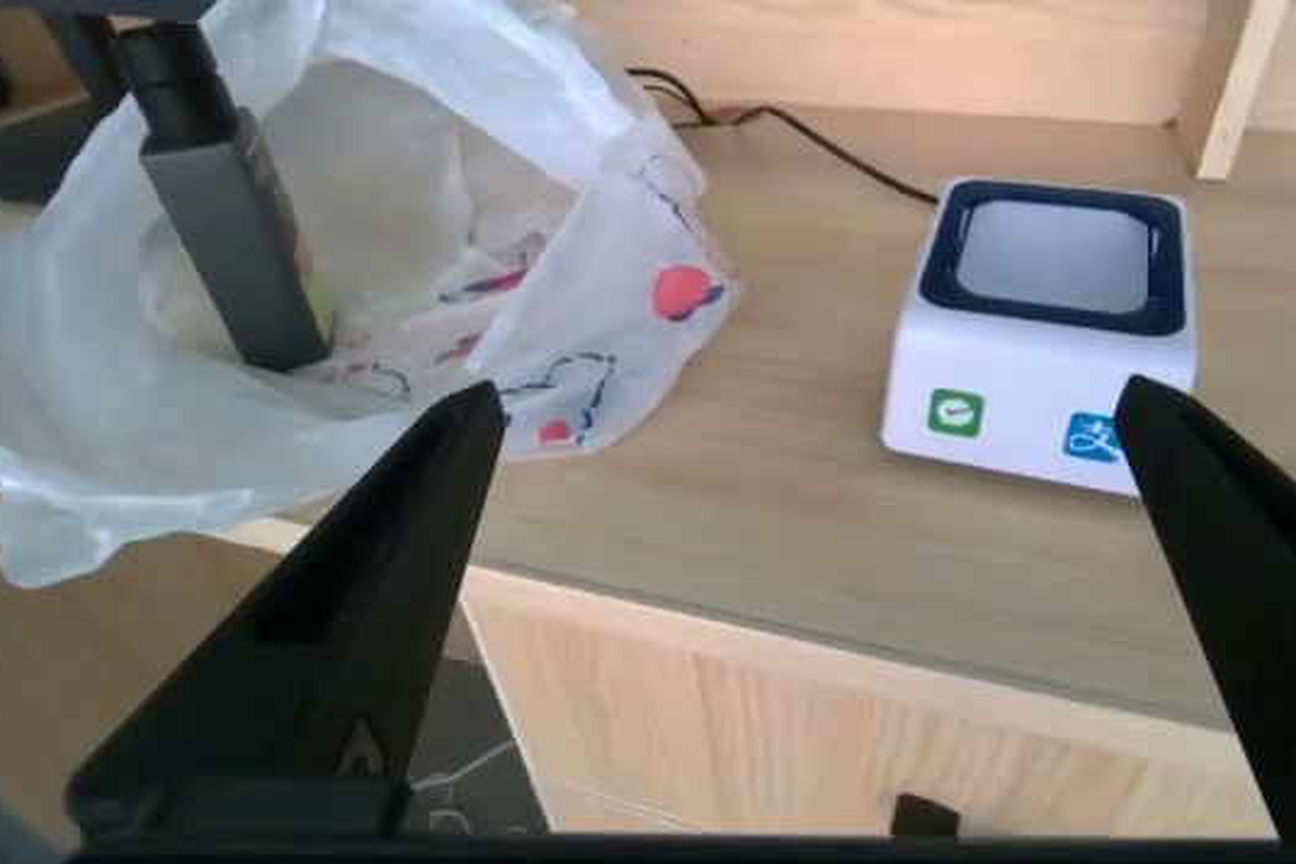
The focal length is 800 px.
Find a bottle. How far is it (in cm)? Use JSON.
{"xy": [207, 161], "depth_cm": 31.1}
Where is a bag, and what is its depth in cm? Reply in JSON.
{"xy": [493, 178], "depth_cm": 48.3}
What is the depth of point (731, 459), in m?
0.307
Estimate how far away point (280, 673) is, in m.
0.070
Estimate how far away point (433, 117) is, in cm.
47.3
